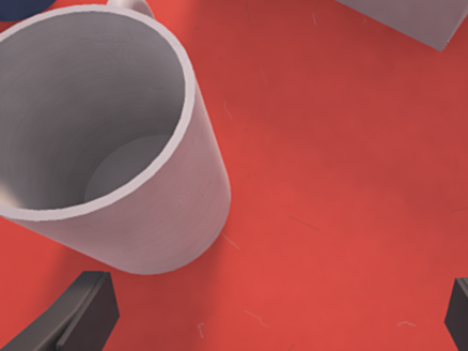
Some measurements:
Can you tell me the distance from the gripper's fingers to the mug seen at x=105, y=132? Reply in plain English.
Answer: Straight-line range from the fingertips to the mug seen at x=105, y=132: 0.13 m.
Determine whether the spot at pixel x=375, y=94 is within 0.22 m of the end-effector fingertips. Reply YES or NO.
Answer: YES
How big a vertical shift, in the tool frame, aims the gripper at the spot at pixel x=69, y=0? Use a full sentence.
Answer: According to the wrist camera, the spot at pixel x=69, y=0 sits relative to the claw's center line at 0.08 m up.
